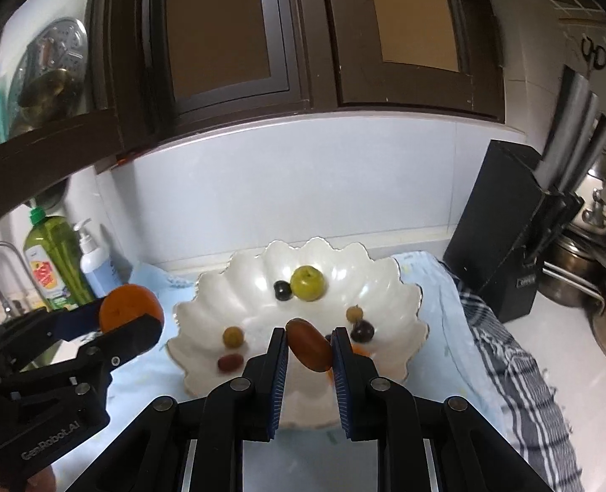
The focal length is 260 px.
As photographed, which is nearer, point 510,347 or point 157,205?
point 510,347

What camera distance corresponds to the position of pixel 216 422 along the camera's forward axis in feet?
0.18

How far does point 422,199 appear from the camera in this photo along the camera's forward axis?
0.39 m

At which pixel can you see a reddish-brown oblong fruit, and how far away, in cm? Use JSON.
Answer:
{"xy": [309, 345], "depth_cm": 10.9}

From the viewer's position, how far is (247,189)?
366 mm

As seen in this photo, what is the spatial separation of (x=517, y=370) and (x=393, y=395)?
285 millimetres

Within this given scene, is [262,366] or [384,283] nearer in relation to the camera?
[262,366]

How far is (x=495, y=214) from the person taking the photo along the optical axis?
25.4 cm

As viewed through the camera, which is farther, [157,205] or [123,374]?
[157,205]

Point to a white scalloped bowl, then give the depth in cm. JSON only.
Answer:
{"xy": [247, 282], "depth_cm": 37.0}

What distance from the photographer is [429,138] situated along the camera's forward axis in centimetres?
33.9

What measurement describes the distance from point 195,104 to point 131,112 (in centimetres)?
15.1

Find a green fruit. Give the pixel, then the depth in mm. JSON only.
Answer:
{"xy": [308, 283], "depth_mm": 340}

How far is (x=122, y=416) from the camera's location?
0.20 m

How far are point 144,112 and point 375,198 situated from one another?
40.6 centimetres

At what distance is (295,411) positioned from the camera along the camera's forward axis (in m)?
0.19

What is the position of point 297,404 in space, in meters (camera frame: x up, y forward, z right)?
(-0.151, 0.214, -0.006)

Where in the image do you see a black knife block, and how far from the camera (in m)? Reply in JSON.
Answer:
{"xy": [511, 228], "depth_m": 0.228}

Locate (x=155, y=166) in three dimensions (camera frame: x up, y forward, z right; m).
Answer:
(0.124, 0.333, -0.222)

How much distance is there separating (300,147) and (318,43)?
0.19 meters

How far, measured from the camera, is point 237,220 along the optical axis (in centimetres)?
38.9

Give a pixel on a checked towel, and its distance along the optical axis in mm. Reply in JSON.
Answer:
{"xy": [516, 374], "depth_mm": 199}
